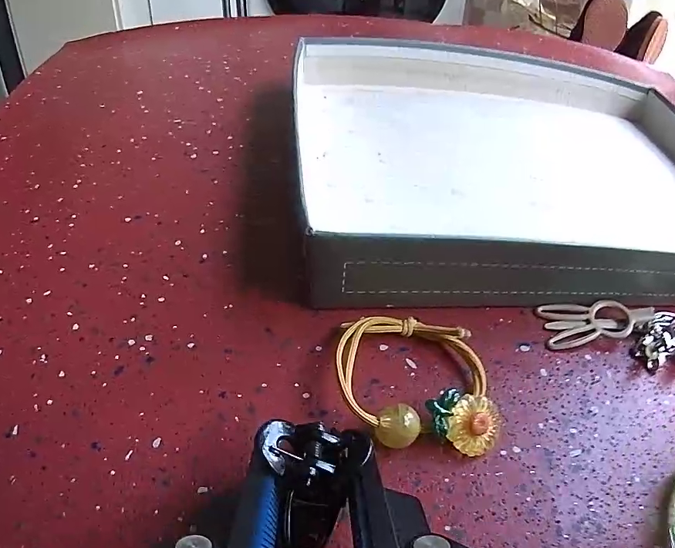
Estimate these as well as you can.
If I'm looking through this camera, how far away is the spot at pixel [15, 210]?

22.1 centimeters

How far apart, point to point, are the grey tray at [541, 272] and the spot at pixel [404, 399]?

7.1 centimeters

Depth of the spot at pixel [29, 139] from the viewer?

27.9 centimeters

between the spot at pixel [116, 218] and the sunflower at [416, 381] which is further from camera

The spot at pixel [116, 218]

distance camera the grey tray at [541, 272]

16.8 centimeters

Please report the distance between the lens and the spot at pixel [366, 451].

10.0 centimeters

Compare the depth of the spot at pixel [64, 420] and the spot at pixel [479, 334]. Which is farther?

The spot at pixel [479, 334]

